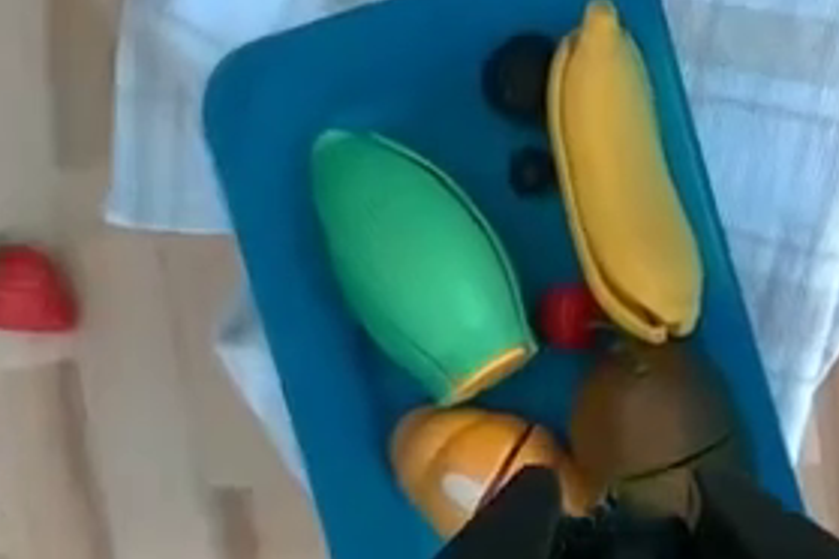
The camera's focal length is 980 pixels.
Which direction, as seen by the camera, would carry the yellow banana away from the orange wedge rather than toward it: right or left?
Answer:
Right.
Would the horizontal pixel coordinate of the centre be larger than that of the yellow banana?
Answer:
No.
